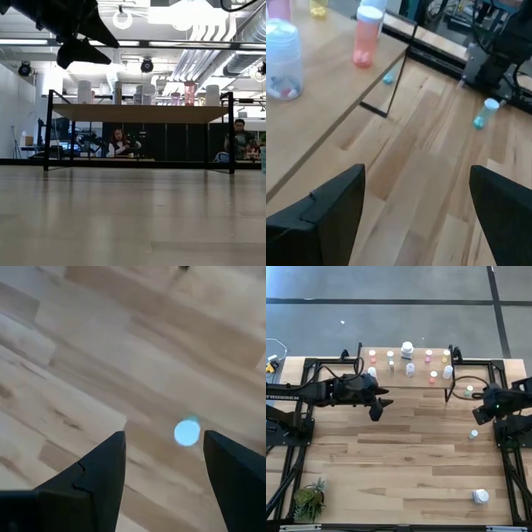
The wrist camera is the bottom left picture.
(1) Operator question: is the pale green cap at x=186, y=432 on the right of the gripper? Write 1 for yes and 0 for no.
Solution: 1
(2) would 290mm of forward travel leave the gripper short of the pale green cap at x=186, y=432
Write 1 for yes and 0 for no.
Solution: 0
